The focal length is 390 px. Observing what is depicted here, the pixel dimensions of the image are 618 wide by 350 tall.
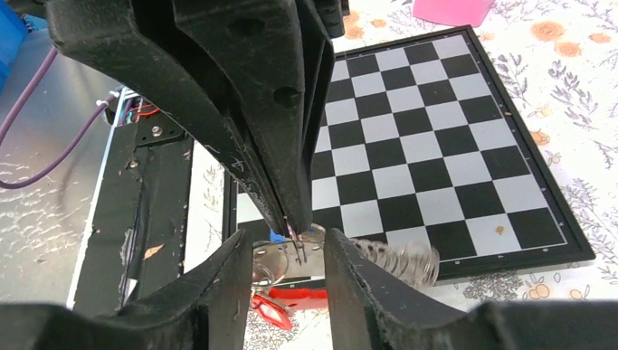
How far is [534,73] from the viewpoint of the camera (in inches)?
18.33

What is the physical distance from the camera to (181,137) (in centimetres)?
50.8

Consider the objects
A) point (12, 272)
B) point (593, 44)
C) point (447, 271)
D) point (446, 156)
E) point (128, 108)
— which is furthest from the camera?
point (128, 108)

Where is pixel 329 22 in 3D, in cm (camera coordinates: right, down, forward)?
(0.7, -5.3, 13.8)

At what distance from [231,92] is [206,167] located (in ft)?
1.229

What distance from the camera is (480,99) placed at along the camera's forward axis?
0.432 m

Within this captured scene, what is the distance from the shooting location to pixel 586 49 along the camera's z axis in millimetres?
473

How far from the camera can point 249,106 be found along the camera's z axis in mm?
112

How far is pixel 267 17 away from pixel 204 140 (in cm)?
5.8

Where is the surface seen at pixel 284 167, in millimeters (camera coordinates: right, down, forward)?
(-9, -2, 135)

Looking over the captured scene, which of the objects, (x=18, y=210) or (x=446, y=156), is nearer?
(x=446, y=156)

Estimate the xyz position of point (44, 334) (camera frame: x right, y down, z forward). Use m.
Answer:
(-0.022, 0.013, 0.030)

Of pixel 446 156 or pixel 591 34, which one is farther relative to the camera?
pixel 591 34

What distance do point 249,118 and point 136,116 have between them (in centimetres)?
49.6

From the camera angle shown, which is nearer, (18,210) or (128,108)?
(18,210)

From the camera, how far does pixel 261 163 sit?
13.5 centimetres

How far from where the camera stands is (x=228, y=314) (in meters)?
0.090

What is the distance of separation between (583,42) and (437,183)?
0.277 metres

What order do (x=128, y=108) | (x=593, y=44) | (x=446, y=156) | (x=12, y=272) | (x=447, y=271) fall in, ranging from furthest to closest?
(x=128, y=108), (x=593, y=44), (x=12, y=272), (x=446, y=156), (x=447, y=271)

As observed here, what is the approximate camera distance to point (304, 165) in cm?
15.2

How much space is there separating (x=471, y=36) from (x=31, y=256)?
1.942 feet

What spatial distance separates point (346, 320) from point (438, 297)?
0.938ft

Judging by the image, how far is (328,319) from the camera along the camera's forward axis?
34.7 cm
